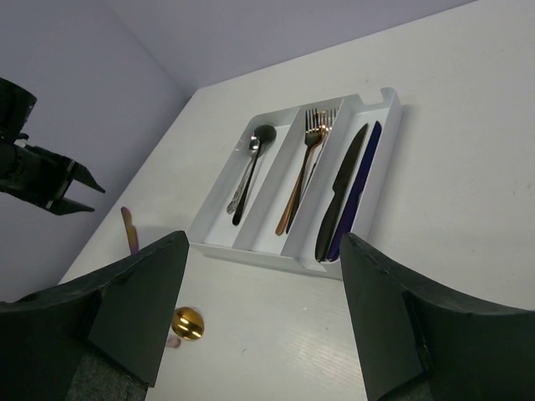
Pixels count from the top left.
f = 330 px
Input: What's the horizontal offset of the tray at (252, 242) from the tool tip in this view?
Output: I'd say 26mm left.
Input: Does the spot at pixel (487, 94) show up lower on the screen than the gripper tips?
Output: No.
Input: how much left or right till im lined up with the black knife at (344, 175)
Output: It comes to 94mm right.
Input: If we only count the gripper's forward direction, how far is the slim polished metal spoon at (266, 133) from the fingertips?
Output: Around 370mm to go.
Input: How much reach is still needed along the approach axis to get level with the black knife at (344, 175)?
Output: 215mm ahead.
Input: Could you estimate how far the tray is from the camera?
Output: I'd estimate 442mm.
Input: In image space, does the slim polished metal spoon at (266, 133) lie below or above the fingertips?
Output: The slim polished metal spoon at (266, 133) appears above the fingertips in the image.
